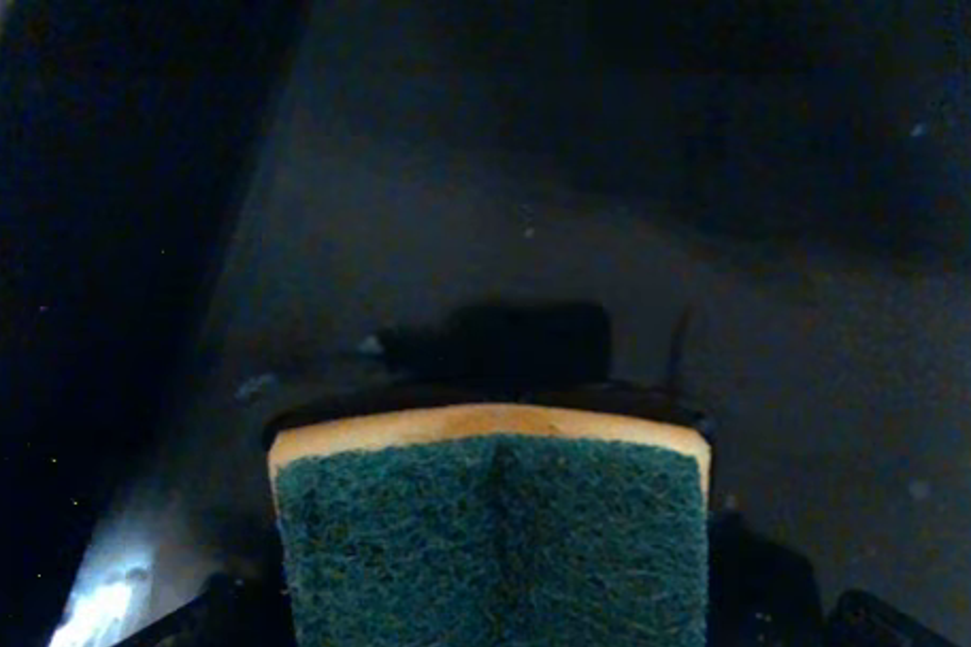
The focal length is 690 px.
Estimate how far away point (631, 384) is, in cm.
10.5
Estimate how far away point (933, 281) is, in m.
0.108
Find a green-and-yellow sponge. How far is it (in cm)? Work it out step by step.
Position in the image: (495, 586)
Endpoints: (288, 584), (705, 584)
Size in pixels = 705 − 288 = 417 px
Real size ≈ 4.8 cm
Depth = focal length × real size / size in pixels = 690 × 4.8 / 417 = 7.9 cm
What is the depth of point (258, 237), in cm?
10.0
